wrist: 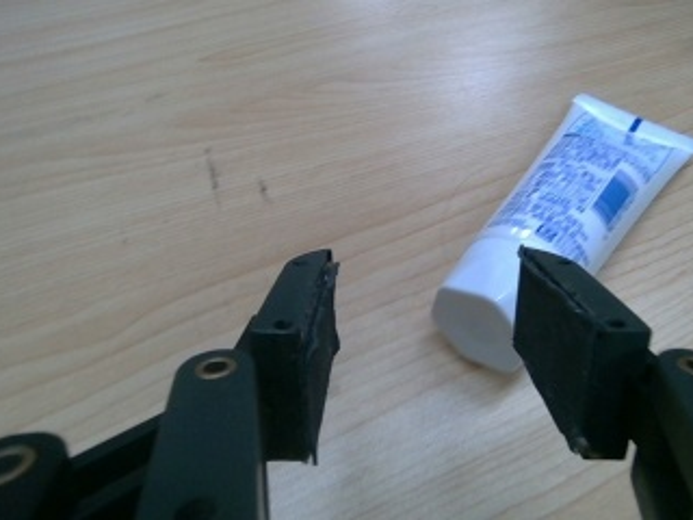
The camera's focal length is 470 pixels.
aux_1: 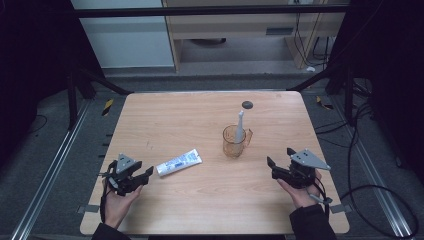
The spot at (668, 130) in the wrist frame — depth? Roughly 8.4 in.
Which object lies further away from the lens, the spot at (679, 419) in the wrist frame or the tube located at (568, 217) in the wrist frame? The tube located at (568, 217) in the wrist frame.
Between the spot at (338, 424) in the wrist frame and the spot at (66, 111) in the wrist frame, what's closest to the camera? The spot at (338, 424) in the wrist frame.
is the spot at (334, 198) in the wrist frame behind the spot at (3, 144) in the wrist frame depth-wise No.
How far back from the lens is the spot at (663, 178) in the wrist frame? Roughly 7.5 in.
